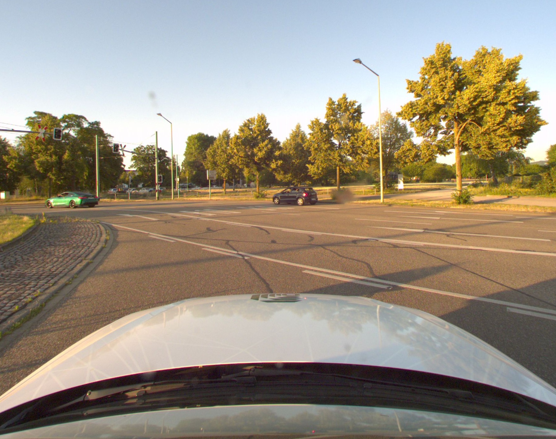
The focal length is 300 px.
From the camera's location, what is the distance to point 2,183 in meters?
44.9

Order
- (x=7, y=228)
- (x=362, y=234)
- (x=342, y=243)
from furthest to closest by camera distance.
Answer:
(x=7, y=228) → (x=362, y=234) → (x=342, y=243)

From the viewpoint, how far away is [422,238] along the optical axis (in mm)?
8462

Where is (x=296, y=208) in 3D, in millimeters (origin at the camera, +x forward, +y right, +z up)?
(19311, 1156, 706)

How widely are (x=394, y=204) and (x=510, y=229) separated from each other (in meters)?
10.7

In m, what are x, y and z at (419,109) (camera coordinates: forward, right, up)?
(19.24, 9.30, 7.17)

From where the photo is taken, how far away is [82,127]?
45.0 metres

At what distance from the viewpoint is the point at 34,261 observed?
19.4 feet

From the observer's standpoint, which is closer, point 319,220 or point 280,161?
point 319,220

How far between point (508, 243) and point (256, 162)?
90.2ft

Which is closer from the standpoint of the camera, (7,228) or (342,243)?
(342,243)

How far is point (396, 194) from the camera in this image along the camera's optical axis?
30323 mm

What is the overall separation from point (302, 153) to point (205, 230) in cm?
2912

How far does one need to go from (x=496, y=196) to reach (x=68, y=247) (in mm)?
27061

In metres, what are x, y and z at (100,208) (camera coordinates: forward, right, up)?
(23.76, -14.25, 0.89)

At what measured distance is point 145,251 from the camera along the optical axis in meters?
7.08

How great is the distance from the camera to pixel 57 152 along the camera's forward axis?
3776 centimetres

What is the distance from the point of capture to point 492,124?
15592 millimetres

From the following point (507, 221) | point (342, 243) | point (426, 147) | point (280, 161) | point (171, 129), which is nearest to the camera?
point (342, 243)

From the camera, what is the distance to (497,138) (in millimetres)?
16701

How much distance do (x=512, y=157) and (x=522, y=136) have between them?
28055mm

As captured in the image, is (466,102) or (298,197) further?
(298,197)

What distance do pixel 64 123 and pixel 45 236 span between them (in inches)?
1761
